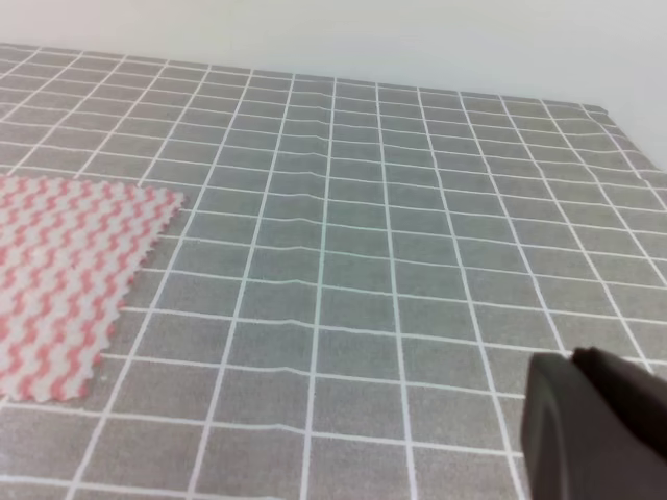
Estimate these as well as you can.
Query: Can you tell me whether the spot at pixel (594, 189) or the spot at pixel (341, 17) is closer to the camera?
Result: The spot at pixel (594, 189).
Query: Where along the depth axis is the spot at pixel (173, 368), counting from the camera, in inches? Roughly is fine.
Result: 13 inches.
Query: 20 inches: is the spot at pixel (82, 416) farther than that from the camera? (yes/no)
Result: No.
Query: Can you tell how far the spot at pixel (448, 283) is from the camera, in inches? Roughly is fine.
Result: 16 inches.
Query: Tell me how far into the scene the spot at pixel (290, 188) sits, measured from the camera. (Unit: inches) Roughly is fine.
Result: 20 inches.
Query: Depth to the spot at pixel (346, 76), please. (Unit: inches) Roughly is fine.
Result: 30 inches.
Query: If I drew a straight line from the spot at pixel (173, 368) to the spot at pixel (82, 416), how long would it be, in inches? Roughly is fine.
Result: 2 inches.
